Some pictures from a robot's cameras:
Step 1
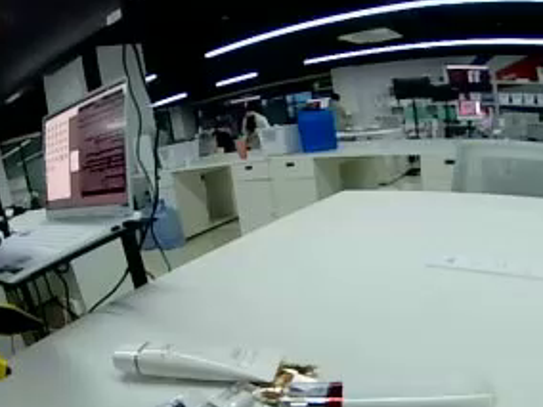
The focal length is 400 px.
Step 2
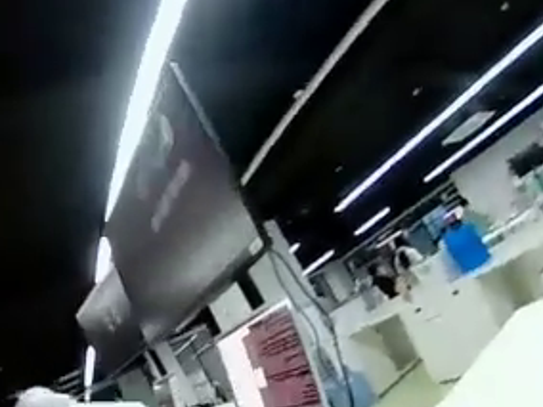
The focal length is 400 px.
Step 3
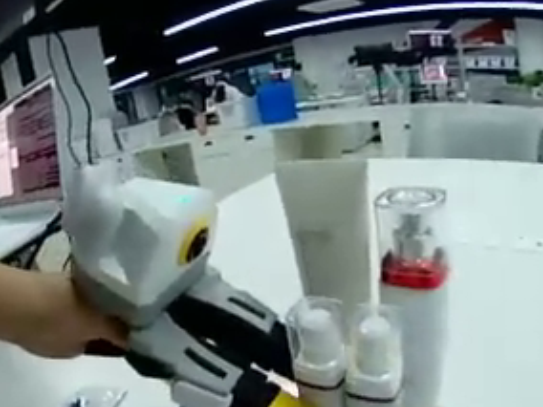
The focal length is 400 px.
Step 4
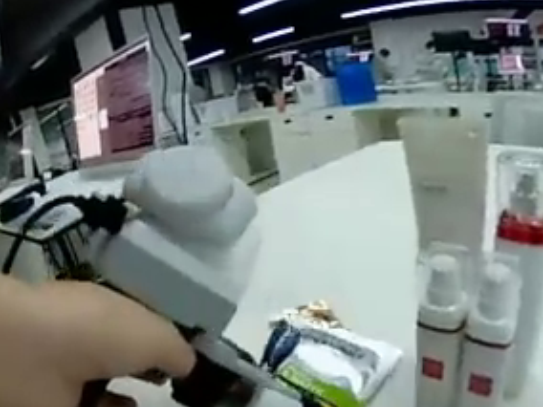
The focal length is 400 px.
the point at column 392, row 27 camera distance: 5648 mm.
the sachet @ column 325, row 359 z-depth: 282 mm.
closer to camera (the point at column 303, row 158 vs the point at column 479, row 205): The point at column 479, row 205.
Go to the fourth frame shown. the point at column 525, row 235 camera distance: 198 mm.
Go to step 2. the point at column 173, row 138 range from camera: 659 mm.
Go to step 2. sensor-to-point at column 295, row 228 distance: 5777 mm.
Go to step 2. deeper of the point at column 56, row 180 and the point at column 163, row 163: The point at column 56, row 180.
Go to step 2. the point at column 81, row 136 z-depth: 2442 mm.
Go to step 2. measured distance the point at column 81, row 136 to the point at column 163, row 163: 2080 mm.
